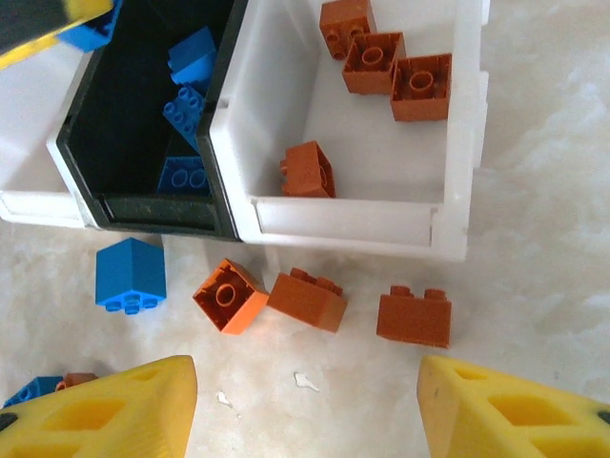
Sweeping the orange brick at pixel <410, 319> away from the blue lego at pixel <130, 267> means moving it which way in the image, right or left? Answer: Right
Looking at a transparency of this image from its reverse side, is the blue lego at pixel <130, 267> to the right or left? Answer: Right
